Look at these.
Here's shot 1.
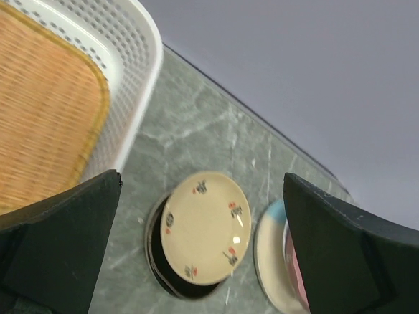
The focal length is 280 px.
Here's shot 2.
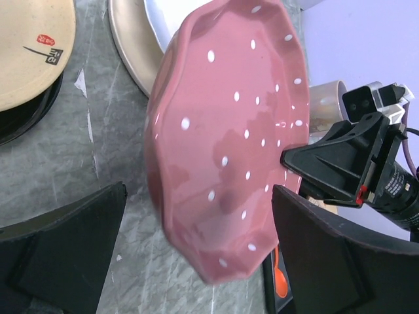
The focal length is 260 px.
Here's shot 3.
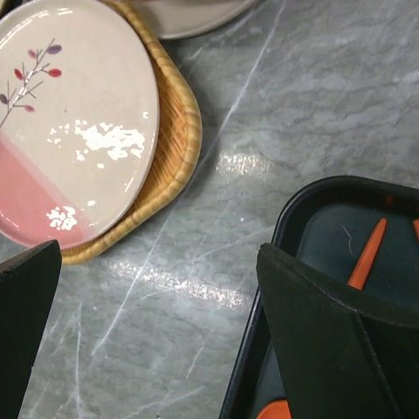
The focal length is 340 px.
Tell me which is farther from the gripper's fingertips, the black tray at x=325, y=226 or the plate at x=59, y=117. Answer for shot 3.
the plate

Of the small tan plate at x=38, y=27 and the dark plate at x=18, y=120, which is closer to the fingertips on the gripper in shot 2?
the dark plate

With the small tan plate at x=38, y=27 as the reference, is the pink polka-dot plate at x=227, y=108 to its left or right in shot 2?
right

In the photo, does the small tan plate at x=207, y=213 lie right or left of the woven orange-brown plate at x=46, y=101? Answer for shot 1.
right

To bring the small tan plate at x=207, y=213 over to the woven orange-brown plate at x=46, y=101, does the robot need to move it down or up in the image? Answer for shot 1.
up

